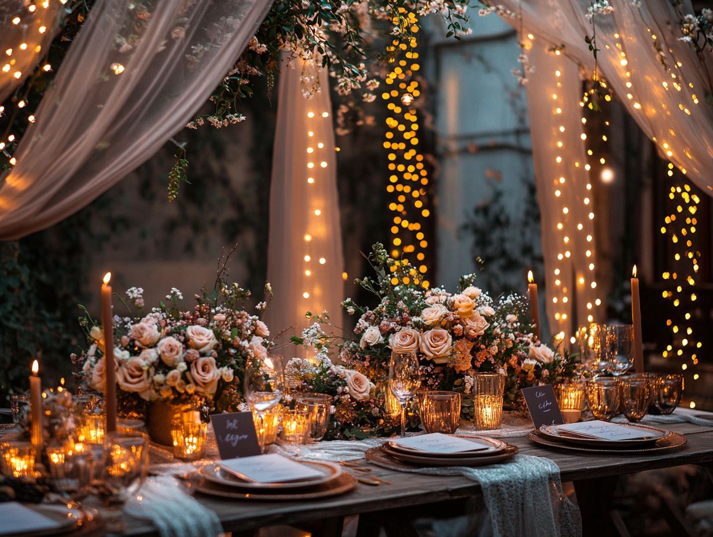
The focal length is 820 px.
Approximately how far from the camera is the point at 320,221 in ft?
12.4

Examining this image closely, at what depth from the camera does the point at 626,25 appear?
2.70 metres

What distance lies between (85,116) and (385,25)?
3.09 meters

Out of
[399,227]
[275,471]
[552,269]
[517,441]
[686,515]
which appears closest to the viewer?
[275,471]

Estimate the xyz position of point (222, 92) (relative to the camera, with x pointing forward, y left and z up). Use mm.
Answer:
(2707, 444, 582)

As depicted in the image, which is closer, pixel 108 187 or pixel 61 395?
pixel 61 395

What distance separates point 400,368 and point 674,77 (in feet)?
4.87

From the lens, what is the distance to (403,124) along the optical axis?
480 cm

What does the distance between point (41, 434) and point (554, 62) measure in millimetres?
2695

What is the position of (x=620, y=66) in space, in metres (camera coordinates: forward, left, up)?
(2.73, -0.88, 0.68)

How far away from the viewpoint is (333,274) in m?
3.74

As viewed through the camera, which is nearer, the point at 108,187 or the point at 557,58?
the point at 108,187

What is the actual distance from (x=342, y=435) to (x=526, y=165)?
285 cm

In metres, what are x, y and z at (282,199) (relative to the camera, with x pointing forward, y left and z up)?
(3.77, 0.34, 0.32)

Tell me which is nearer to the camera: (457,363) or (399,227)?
(457,363)

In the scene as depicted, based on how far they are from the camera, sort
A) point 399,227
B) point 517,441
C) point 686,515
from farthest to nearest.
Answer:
point 399,227 > point 686,515 > point 517,441

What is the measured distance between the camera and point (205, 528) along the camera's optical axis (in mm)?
1354

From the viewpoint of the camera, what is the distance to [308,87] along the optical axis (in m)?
3.76

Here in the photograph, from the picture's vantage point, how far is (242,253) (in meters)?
4.78

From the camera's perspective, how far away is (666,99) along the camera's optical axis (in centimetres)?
271

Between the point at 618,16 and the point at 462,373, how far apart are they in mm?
1335

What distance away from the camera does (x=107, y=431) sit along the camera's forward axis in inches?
65.9

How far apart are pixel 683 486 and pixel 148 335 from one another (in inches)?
116
